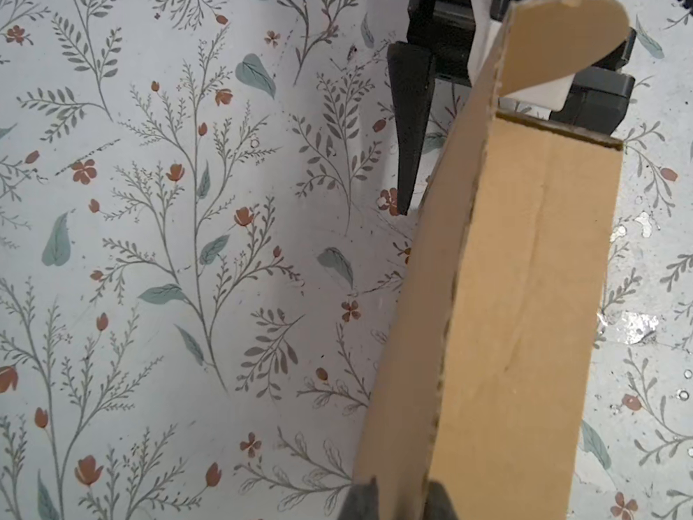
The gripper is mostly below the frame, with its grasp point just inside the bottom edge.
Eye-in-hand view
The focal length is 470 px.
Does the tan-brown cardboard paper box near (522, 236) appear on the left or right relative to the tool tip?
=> Right.
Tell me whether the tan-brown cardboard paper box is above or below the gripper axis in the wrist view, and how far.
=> 2.7 centimeters up.
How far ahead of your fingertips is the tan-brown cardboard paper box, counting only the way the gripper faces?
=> 5.9 centimeters.
